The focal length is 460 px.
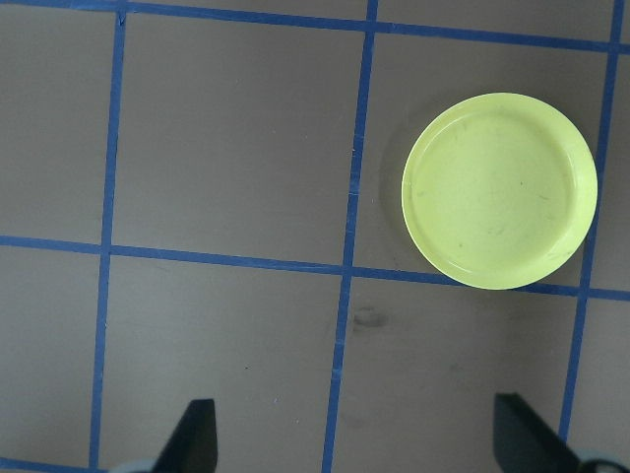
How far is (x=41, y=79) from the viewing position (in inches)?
17.58

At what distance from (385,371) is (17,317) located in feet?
1.253

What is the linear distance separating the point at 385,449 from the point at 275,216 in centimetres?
26.7

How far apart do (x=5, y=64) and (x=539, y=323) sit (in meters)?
0.591

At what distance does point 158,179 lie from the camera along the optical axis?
45.3 centimetres

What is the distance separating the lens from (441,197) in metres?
0.446

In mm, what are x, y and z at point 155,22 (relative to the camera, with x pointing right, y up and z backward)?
(-159, 207, -441)

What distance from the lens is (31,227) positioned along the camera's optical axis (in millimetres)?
458

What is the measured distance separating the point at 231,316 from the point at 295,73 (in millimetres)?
250

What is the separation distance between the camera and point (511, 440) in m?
0.132

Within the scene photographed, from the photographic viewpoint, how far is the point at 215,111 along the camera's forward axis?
17.58 inches

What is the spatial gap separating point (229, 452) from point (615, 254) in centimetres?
44.1

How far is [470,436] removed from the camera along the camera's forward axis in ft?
1.538

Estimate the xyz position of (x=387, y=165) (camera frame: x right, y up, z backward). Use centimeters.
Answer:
(6.7, 7.0, -44.8)

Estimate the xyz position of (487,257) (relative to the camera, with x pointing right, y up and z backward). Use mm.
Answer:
(167, -22, -450)

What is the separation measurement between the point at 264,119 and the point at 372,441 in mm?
346

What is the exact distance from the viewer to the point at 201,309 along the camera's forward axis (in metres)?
0.462

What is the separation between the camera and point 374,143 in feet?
1.466
